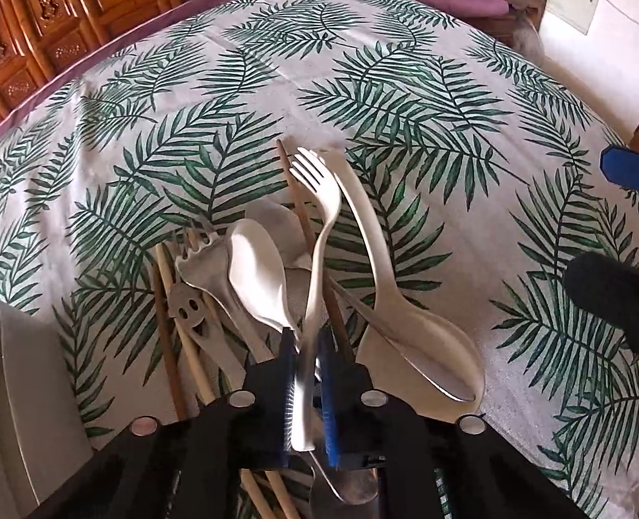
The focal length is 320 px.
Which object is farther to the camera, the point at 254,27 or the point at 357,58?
the point at 254,27

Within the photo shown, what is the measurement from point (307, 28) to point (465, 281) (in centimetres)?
32.9

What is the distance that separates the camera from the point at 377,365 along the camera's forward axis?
135 mm

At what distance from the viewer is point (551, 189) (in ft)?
0.598

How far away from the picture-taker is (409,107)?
22.1 centimetres

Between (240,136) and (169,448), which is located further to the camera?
(240,136)

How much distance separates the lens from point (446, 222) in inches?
6.77

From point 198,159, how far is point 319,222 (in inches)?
3.98

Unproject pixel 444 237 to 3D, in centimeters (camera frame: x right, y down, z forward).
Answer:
(7.0, -1.2, 16.8)

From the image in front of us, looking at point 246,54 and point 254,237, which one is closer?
point 254,237

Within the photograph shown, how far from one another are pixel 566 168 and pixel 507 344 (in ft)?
0.532

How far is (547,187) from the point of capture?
183 mm

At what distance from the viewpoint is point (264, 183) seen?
19.0cm

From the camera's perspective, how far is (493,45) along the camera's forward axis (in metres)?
0.288

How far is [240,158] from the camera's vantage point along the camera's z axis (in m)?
0.202

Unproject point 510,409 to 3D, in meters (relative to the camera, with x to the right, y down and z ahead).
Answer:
(0.095, 0.074, 0.124)

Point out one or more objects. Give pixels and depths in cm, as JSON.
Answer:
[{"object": "leaf-print tablecloth", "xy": [411, 88], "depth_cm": 23.4}, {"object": "large cream spoon", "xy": [411, 336], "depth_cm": 13.8}, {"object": "cream plastic fork", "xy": [316, 196], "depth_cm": 17.9}]

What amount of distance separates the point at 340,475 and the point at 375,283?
9.4cm
